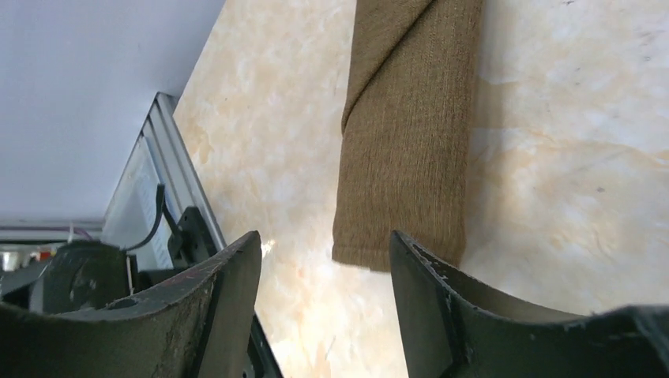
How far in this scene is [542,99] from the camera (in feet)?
0.546

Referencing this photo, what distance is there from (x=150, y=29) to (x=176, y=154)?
0.159 m

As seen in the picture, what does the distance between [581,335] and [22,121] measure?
0.582 m

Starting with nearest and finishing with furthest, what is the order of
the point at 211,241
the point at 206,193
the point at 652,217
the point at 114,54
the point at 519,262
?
1. the point at 652,217
2. the point at 519,262
3. the point at 211,241
4. the point at 206,193
5. the point at 114,54

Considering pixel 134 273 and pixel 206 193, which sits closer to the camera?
pixel 134 273

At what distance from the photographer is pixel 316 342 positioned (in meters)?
0.247

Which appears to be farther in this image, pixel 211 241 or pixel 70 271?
pixel 211 241

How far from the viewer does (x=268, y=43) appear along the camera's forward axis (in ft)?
1.060

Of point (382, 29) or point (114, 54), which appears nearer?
point (382, 29)

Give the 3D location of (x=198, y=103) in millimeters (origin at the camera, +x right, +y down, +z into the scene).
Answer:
(-162, -101, 406)

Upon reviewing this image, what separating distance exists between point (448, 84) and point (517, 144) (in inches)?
1.82

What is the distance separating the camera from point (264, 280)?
0.961 ft

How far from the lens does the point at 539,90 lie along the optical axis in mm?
168

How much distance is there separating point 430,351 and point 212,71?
0.386 metres

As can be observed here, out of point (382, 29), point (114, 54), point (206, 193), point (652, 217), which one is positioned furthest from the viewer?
point (114, 54)

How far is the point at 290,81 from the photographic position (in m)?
0.296

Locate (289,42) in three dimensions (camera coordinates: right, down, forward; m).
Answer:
(-0.040, -0.130, 0.303)

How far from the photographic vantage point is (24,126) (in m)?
0.431

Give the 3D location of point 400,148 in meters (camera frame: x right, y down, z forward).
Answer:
(0.035, -0.022, 0.185)

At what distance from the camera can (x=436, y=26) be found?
17.1 cm

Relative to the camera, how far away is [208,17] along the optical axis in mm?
446

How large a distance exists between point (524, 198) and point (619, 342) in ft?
0.481

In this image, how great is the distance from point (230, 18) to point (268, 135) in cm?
16.5
